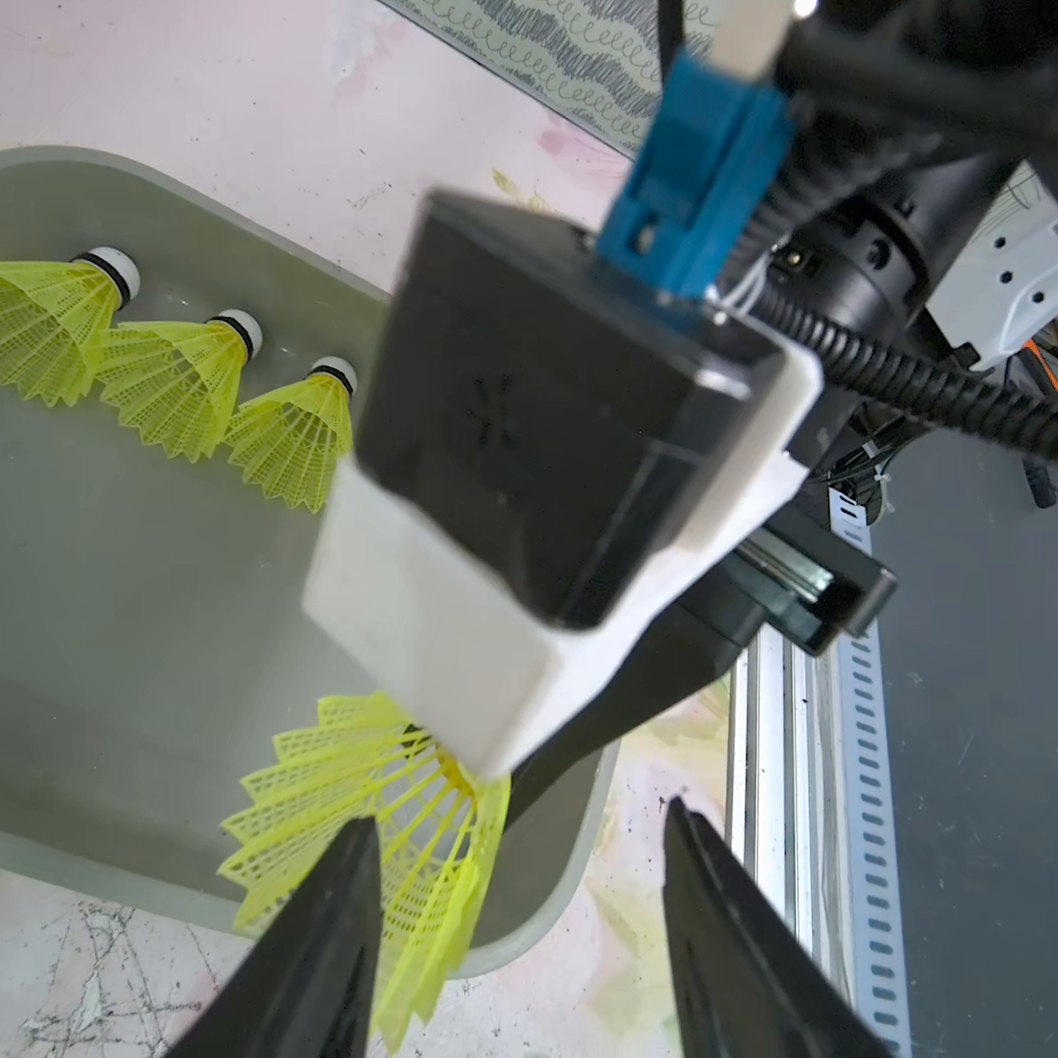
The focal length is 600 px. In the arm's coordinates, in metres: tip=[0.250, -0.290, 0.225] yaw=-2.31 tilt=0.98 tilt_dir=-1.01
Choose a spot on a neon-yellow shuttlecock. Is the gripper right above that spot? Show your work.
Neon-yellow shuttlecock: pixel (17, 306)
Where the gripper would land: (357, 836)
Offset right in the image ≈ -0.180 m
Offset up in the image ≈ 0.202 m
Image right, in the arm's axes = (cos(yaw), sin(yaw)) = (cos(-2.31), sin(-2.31)) = (-0.674, -0.739)
Image up, in the arm's axes = (-sin(yaw), cos(yaw)) = (0.739, -0.674)
Move = offset right × image right + offset up × image up = -0.180 × (-0.674, -0.739) + 0.202 × (0.739, -0.674) = (0.271, -0.003) m
New position = tip + move = (0.250, -0.290) + (0.271, -0.003) = (0.521, -0.293) m
Length of the move = √(0.271² + (-0.003)²) = 0.271 m
Lined up (within 0.02 m)? 0.271 ≥ 0.02, so no
